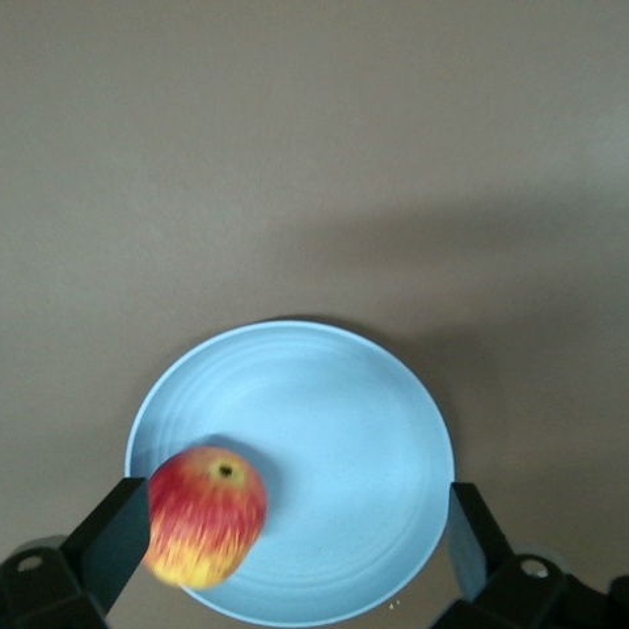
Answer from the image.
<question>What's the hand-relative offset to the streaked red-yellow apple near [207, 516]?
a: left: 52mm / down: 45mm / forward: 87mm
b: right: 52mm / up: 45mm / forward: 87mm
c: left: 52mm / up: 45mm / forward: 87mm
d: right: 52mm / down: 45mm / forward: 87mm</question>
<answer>a</answer>
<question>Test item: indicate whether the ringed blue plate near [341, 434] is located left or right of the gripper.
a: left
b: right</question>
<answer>b</answer>
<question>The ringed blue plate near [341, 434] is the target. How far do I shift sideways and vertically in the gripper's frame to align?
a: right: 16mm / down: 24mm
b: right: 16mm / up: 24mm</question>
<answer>a</answer>
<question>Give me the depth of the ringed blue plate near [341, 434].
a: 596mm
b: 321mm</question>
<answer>b</answer>
